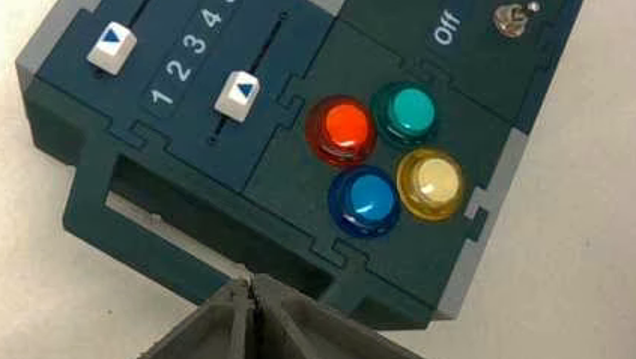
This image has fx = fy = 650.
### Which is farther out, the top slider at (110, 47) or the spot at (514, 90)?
the spot at (514, 90)

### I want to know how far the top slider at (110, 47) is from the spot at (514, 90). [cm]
approx. 19.7 centimeters

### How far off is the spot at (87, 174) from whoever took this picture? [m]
approx. 0.257 meters

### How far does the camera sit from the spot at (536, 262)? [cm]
approx. 42.4 centimeters

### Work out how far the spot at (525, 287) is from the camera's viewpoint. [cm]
approx. 41.8 centimeters

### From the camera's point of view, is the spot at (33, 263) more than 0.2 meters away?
yep

